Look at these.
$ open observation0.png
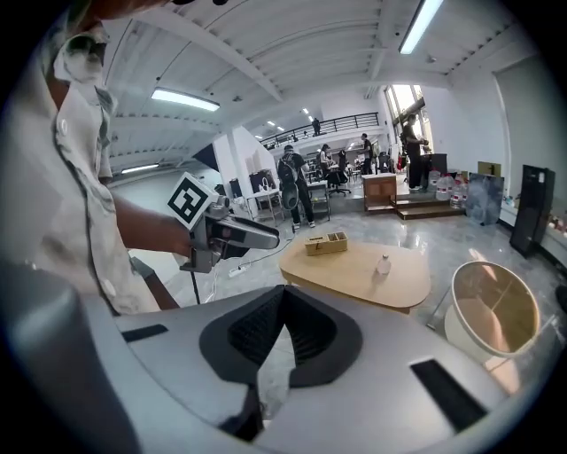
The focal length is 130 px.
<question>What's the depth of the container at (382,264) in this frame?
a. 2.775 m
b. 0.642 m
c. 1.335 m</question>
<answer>b. 0.642 m</answer>
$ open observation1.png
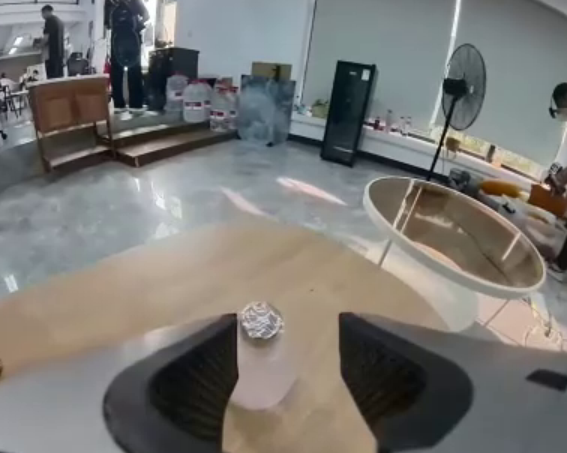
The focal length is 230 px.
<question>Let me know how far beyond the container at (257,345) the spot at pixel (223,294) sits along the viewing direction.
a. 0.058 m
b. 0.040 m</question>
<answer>a. 0.058 m</answer>
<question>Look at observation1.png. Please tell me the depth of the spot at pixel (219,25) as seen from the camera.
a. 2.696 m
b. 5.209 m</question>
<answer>a. 2.696 m</answer>
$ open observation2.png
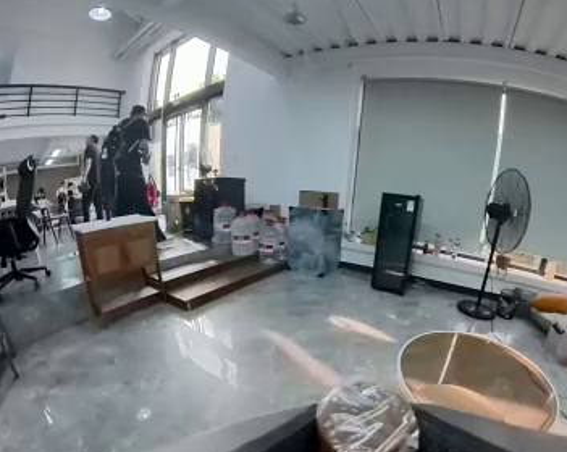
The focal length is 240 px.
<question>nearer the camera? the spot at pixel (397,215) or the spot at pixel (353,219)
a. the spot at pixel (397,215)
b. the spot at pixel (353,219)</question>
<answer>a. the spot at pixel (397,215)</answer>
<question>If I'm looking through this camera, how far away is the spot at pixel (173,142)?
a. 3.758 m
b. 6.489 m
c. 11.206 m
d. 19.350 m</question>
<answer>b. 6.489 m</answer>
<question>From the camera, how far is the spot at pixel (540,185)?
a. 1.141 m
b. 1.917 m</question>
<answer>b. 1.917 m</answer>
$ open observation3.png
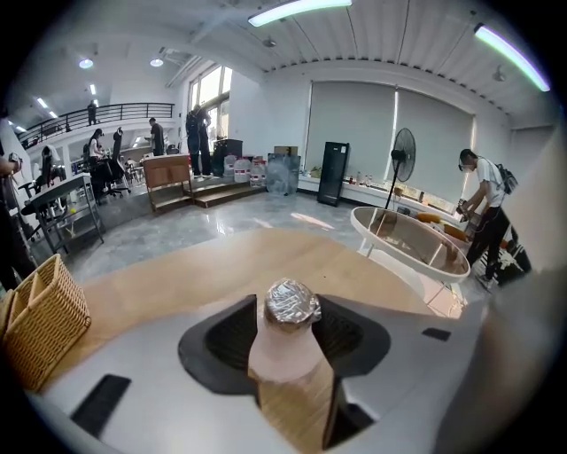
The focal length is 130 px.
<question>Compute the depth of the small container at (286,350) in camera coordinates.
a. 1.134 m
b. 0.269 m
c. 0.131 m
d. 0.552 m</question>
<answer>c. 0.131 m</answer>
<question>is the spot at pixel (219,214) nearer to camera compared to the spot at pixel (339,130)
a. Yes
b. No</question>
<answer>a. Yes</answer>
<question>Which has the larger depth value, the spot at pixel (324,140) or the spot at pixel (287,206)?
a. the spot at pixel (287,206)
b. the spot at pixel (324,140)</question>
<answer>b. the spot at pixel (324,140)</answer>
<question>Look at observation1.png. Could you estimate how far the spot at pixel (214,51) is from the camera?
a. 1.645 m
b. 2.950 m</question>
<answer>b. 2.950 m</answer>
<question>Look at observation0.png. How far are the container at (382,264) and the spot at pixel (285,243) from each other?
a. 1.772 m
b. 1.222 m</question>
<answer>a. 1.772 m</answer>
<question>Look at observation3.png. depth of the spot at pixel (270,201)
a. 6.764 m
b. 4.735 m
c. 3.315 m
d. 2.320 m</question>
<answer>d. 2.320 m</answer>
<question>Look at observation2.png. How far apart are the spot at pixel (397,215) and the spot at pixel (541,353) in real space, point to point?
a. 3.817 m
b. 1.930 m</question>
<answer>b. 1.930 m</answer>
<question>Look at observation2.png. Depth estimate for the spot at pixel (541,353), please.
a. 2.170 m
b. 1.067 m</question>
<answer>b. 1.067 m</answer>
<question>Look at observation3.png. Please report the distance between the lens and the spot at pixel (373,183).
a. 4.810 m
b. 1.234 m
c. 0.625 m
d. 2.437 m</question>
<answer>d. 2.437 m</answer>
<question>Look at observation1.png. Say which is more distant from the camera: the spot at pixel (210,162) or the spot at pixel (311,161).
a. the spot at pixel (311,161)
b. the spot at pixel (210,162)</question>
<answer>a. the spot at pixel (311,161)</answer>
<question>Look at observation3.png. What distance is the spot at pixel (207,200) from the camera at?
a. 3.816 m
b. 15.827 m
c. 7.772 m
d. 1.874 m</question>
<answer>d. 1.874 m</answer>
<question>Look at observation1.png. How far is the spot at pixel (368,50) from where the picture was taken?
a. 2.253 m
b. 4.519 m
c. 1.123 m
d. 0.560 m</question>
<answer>a. 2.253 m</answer>
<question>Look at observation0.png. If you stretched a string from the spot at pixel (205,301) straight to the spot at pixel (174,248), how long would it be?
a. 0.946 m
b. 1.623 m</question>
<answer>b. 1.623 m</answer>
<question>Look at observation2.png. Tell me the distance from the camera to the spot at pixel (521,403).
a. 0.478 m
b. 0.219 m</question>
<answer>a. 0.478 m</answer>
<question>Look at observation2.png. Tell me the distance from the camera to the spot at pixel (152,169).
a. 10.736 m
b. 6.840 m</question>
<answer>b. 6.840 m</answer>
